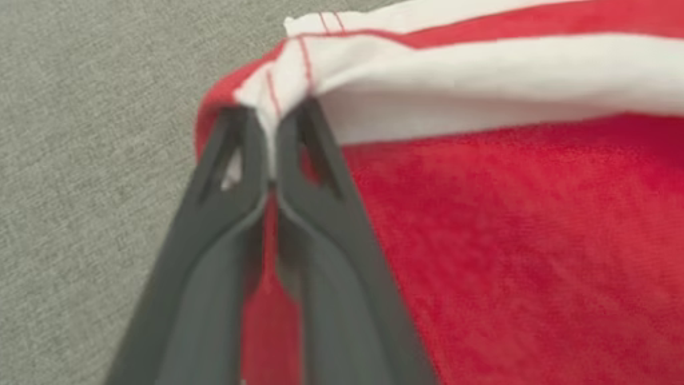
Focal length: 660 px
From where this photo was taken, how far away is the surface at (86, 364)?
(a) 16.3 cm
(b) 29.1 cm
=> a
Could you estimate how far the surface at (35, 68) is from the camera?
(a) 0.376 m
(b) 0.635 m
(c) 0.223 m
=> c
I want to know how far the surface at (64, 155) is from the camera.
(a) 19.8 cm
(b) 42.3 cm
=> a
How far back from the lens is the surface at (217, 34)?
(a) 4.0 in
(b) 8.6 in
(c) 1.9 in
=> b
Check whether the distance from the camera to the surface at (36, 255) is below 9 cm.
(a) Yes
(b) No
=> b
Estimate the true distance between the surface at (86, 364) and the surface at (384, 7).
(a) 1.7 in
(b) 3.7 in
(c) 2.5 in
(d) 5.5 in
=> d
